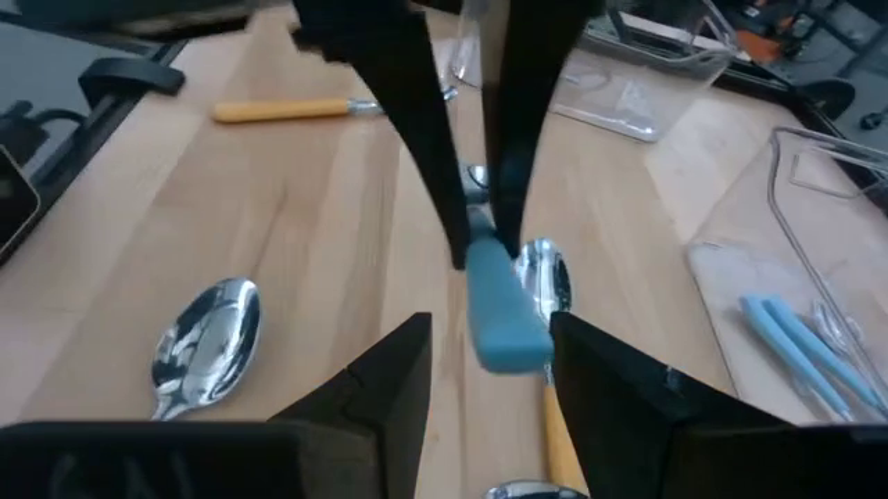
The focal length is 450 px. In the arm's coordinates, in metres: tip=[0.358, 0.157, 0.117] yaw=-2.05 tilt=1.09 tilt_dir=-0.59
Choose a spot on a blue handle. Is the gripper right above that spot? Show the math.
Blue handle: at (766, 326)
Where the gripper would land: (493, 324)
Offset right in the image: about 0.232 m
Offset up in the image: about 0.100 m
Image right, in the arm's axes = (cos(yaw), sin(yaw)) = (cos(-2.05), sin(-2.05)) = (-0.461, -0.887)
Image up, in the arm's axes = (-sin(yaw), cos(yaw)) = (0.887, -0.461)
Move = offset right * image right + offset up * image up = 0.232 * (-0.461, -0.887) + 0.100 * (0.887, -0.461) = (-0.018, -0.252) m
Target = tip + move = (0.358, 0.157) + (-0.018, -0.252) = (0.340, -0.095) m
Distance to move = sqrt((-0.018)^2 + (-0.252)^2) = 0.253 m
Lined up (within 0.02 m)? 0.253 >= 0.02, so no
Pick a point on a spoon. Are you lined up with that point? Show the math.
Spoon: at (208, 344)
Where the gripper would land: (493, 324)
Offset right in the image: about -0.099 m
Offset up in the image: about 0.040 m, ignoring height (the point only appears below the landing spot because of the viewpoint)
Image right, in the arm's axes = (cos(yaw), sin(yaw)) = (cos(-2.05), sin(-2.05)) = (-0.461, -0.887)
Image up, in the arm's axes = (-sin(yaw), cos(yaw)) = (0.887, -0.461)
Move = offset right * image right + offset up * image up = -0.099 * (-0.461, -0.887) + 0.040 * (0.887, -0.461) = (0.081, 0.069) m
Target = tip + move = (0.358, 0.157) + (0.081, 0.069) = (0.439, 0.226) m
Distance to move = sqrt(0.081^2 + 0.069^2) = 0.106 m
Lined up (within 0.02 m)? 0.106 >= 0.02, so no
